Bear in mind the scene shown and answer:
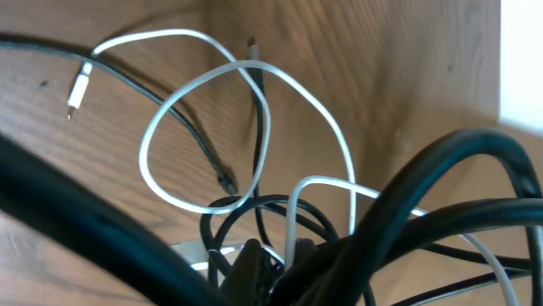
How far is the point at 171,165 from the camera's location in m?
0.25

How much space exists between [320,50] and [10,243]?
0.900 feet

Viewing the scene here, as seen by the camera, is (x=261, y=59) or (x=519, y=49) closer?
(x=261, y=59)

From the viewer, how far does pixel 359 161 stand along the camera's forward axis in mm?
448

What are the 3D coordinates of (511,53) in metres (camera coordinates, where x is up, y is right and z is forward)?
(0.208, 0.504, 0.653)

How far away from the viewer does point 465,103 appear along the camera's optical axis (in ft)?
2.14

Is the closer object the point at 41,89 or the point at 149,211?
the point at 41,89

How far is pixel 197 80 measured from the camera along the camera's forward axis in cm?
23.2

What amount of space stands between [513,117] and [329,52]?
819 mm

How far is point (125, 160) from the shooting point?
0.22 m

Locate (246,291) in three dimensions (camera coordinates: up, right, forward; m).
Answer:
(-0.027, -0.005, 0.064)

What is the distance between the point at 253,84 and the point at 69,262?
18.6 cm

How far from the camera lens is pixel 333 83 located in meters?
0.34

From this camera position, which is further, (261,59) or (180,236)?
(180,236)

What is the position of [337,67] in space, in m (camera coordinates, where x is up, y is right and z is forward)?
(0.088, 0.068, 0.328)

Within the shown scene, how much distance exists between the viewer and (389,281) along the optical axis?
0.85m

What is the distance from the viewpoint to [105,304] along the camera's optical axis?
269 millimetres

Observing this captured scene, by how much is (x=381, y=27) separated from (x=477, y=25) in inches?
11.59

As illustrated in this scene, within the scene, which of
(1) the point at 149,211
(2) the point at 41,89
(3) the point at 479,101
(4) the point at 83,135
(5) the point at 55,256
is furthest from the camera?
(3) the point at 479,101

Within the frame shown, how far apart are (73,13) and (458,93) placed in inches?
24.80

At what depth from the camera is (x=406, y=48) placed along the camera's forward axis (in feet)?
1.32

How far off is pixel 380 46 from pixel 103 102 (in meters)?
0.30

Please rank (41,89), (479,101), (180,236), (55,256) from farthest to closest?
(479,101) → (180,236) → (55,256) → (41,89)
